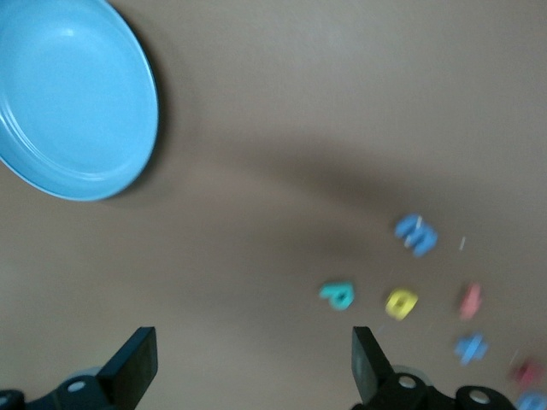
From the tips of the fingers, how far is it to the blue plate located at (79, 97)?
(A) 7.3cm
(B) 29.4cm
(C) 14.6cm
(B) 29.4cm
